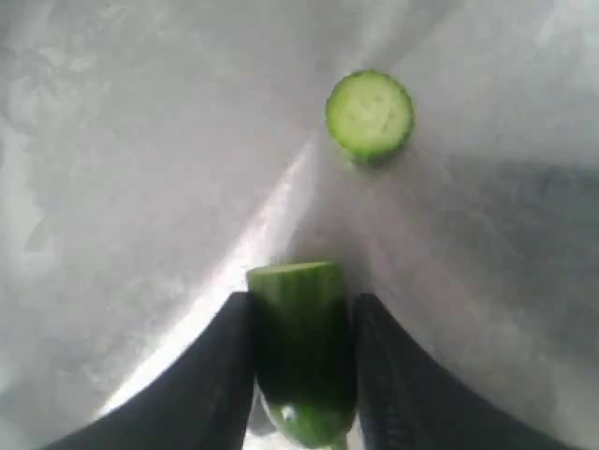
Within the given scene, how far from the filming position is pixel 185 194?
0.149m

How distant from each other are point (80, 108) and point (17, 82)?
2.5 cm

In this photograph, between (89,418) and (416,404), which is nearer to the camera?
(416,404)

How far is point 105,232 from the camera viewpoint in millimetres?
151

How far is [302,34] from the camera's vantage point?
0.153m

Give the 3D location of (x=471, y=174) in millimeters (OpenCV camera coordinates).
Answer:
(51, -9, 137)

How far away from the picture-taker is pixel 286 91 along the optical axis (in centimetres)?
15.0

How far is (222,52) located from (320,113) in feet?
0.135

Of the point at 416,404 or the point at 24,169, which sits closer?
the point at 416,404

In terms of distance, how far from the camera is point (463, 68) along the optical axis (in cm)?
14.3

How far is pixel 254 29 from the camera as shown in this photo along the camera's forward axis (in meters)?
0.157

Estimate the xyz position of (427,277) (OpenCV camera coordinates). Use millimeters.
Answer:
(38, 21, 134)

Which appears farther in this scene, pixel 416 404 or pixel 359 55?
pixel 359 55

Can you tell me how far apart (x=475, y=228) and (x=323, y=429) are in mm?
70

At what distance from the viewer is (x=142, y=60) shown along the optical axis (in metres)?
0.161

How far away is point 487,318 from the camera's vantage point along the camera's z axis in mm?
130

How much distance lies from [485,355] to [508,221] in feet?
0.125

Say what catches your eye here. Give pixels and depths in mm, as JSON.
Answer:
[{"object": "vegetable", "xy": [299, 320], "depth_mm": 108}]
